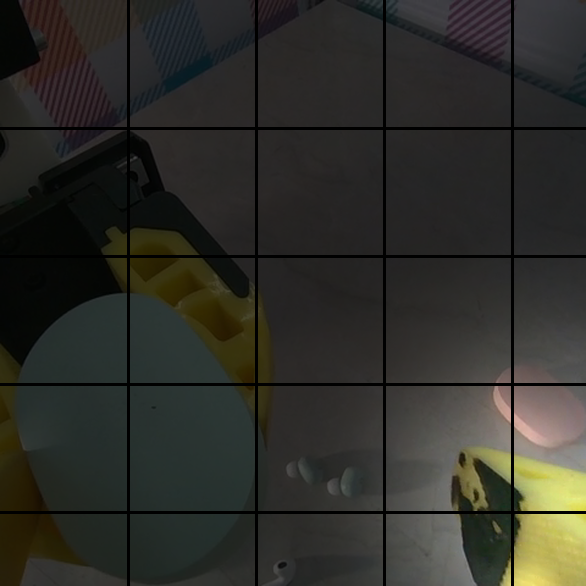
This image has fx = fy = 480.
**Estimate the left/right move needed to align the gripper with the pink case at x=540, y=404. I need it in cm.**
right by 20.6 centimetres

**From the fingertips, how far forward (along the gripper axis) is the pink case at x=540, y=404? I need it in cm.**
19.4 centimetres

